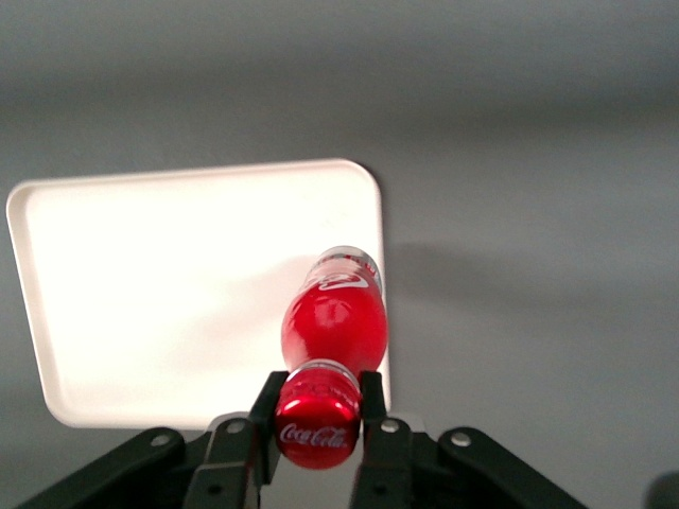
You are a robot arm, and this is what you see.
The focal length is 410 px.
the red cap width across: 0.025 m
